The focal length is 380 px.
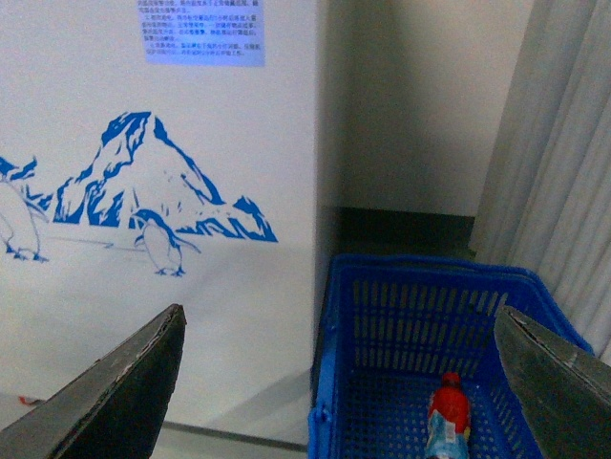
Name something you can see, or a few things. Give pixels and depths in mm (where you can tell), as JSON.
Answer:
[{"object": "basket", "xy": [420, 273]}, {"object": "drink", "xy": [450, 419], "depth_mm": 611}, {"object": "fridge", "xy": [144, 115], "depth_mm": 313}]

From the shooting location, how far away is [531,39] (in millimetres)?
776

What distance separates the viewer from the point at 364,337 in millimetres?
696

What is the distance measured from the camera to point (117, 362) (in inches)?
2.97

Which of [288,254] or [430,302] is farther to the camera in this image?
[430,302]

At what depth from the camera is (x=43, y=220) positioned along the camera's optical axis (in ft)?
1.246

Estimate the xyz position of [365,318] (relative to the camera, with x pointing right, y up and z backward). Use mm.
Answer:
(106, -151, -676)

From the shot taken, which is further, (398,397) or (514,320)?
(398,397)

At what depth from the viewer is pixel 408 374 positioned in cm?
71.7

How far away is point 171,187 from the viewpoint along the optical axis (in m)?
0.344

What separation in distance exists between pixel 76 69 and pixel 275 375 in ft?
1.210

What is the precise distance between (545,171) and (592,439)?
673 millimetres

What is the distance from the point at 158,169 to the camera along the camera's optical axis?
0.337 meters

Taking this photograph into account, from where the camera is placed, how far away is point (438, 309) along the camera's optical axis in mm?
641

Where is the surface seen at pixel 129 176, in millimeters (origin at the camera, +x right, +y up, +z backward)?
(-161, 53, -344)

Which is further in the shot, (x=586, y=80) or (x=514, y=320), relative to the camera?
(x=586, y=80)

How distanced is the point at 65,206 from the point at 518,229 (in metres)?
0.776

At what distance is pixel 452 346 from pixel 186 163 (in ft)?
1.861
